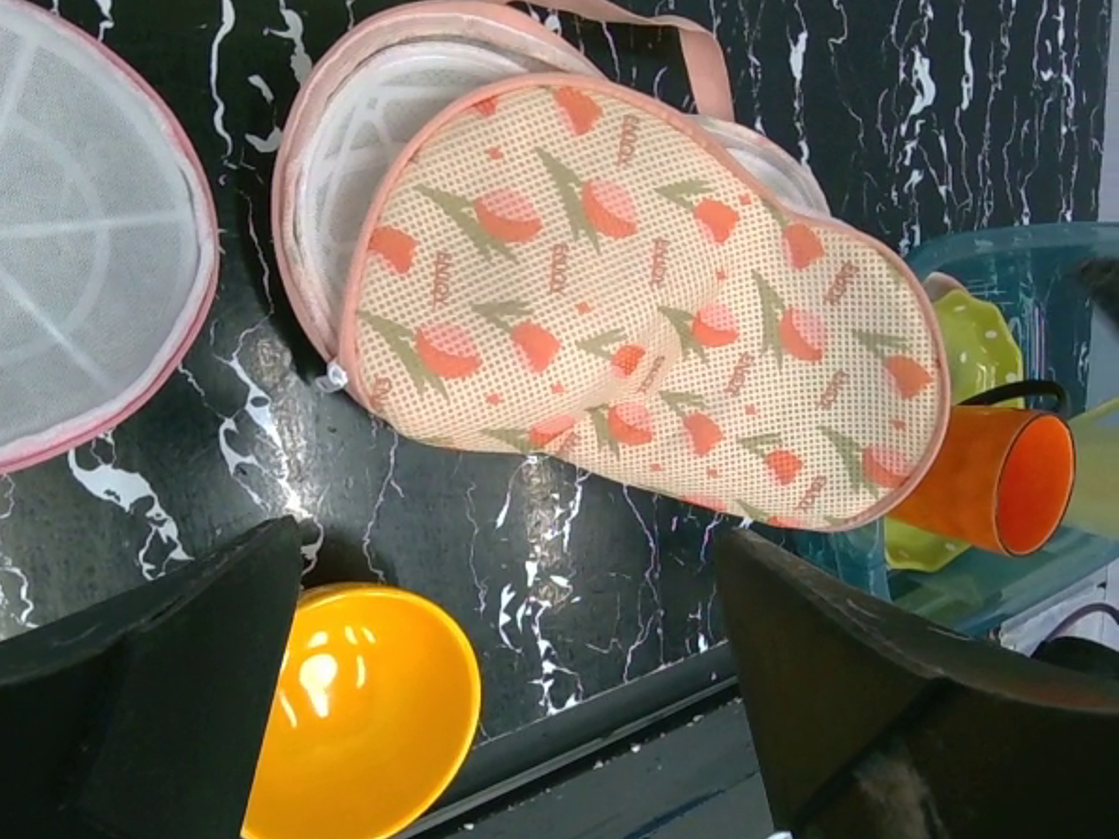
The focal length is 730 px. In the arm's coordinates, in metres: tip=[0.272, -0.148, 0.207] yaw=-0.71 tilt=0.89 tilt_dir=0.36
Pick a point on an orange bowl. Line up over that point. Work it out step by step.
Orange bowl: at (370, 732)
Going straight down, the gripper lands at: (287, 440)
Gap right in the image ≈ 0.026 m
Gap up in the image ≈ -0.129 m
Image right, in the arm's axes = (cos(yaw), sin(yaw)) = (cos(-0.71), sin(-0.71)) = (0.758, -0.652)
Image up, in the arm's axes = (-sin(yaw), cos(yaw)) = (0.652, 0.758)
Move = gap right × image right + gap up × image up = 0.026 × (0.758, -0.652) + (-0.129) × (0.652, 0.758) = (-0.064, -0.115) m
Goal = tip + move = (0.272, -0.148) + (-0.064, -0.115) = (0.208, -0.263) m
Length of the move = √((-0.064)² + (-0.115)²) = 0.132 m
Lined up before moving (within 0.02 m)? 0.132 ≥ 0.02, so no
